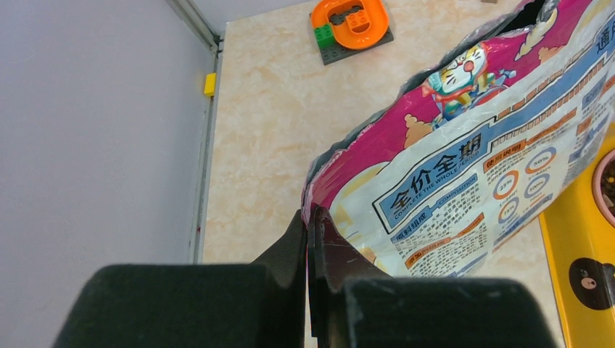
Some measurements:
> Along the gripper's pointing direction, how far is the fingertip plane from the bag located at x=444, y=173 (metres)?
0.030 m
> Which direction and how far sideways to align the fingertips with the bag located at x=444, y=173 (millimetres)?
right: 73 mm
